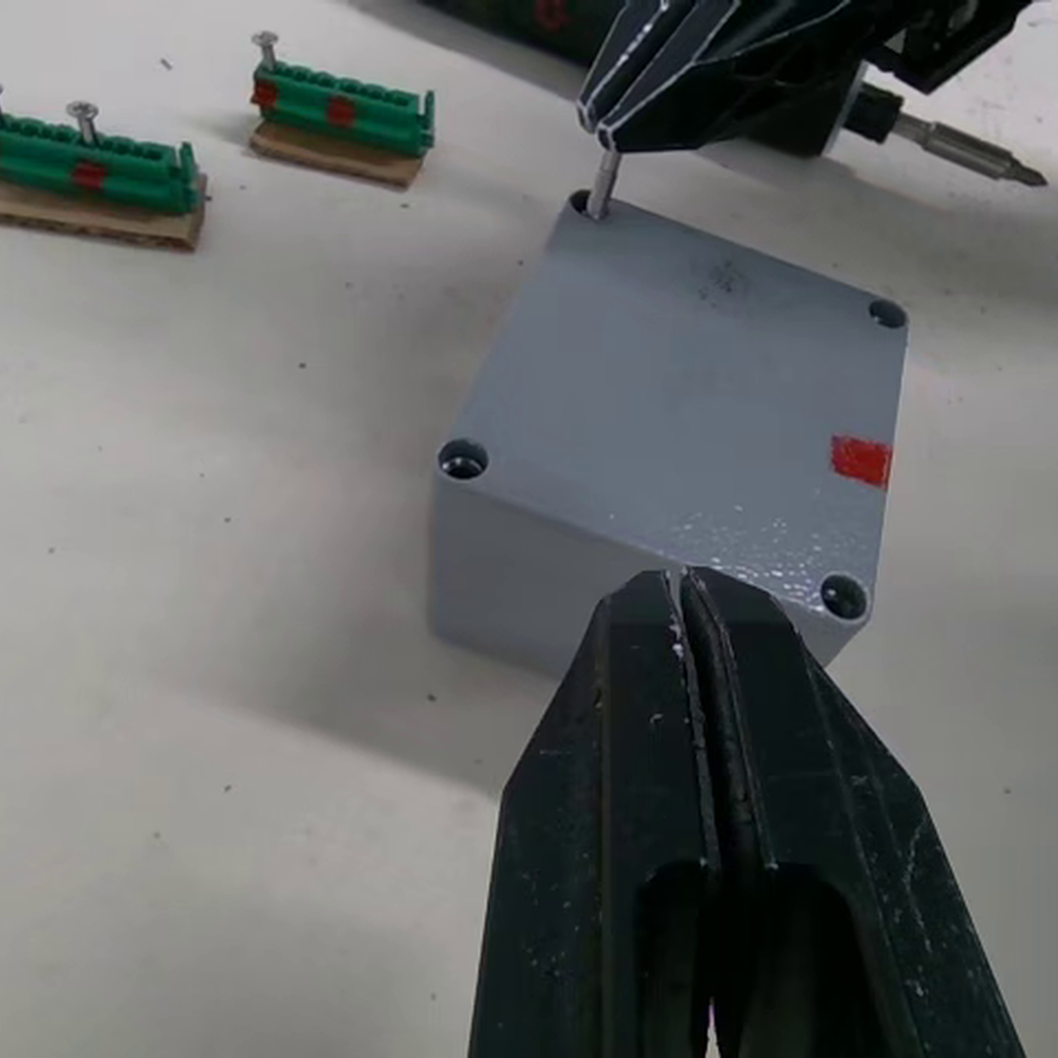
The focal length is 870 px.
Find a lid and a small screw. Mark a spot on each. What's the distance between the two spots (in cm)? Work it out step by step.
Lid: pixel (704, 419), depth ≈ 14.3 cm
Small screw: pixel (605, 179), depth ≈ 15.7 cm
Offset in the image plane ≈ 4.8 cm
Depth offset = 15.7 - 14.3 = 1.4 cm
Straight-line distance = √(offset in the image plane² + depth offset²) = √(4.8² + 1.4²) = 5.0 cm
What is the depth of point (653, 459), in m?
0.136
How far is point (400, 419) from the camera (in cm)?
19.3
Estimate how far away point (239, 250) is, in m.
0.210
